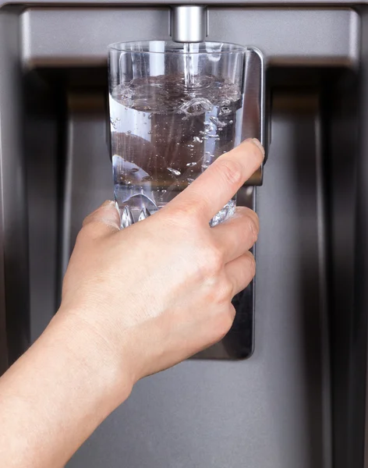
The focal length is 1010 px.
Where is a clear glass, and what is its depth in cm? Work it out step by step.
Position in the image: (171, 118)
Endpoints: (135, 221), (196, 44)
Apparent span = √((196 - 135)² + (221 - 44)²) = 187 px
Physical span ≈ 10.1 cm
Depth = focal length × physical span / apparent span = 1010 × 10.1 / 187 = 54.6 cm
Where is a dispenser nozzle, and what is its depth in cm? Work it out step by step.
Position in the image: (189, 23)
Endpoints: (170, 32), (207, 15)
Apparent span = √((207 - 170)² + (32 - 15)²) = 41 px
Physical span ≈ 2.2 cm
Depth = focal length × physical span / apparent span = 1010 × 2.2 / 41 = 54.2 cm
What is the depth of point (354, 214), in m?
0.57
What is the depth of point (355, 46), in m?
0.56
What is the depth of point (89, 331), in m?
0.50
